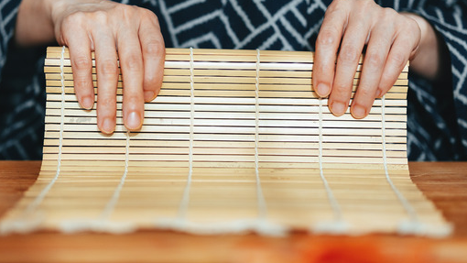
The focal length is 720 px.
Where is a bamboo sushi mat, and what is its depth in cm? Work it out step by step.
Pixel: (227, 158)
Opposite edges: (44, 154), (403, 158)
Size in pixels = √((403 − 44)² + (158 − 154)²) = 359 px
Real size ≈ 24.0 cm
Distance = focal length × real size ÷ size in pixels = 720 × 24.0 ÷ 359 = 48.1 cm
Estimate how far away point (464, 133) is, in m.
0.589
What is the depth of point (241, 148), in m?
0.487
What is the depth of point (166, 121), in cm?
48.6
